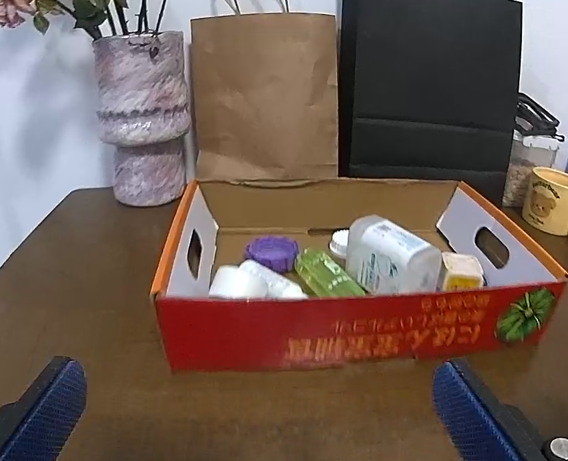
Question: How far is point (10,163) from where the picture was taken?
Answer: 0.613 m

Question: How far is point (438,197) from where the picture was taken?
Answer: 0.485 m

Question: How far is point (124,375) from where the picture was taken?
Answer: 0.277 m

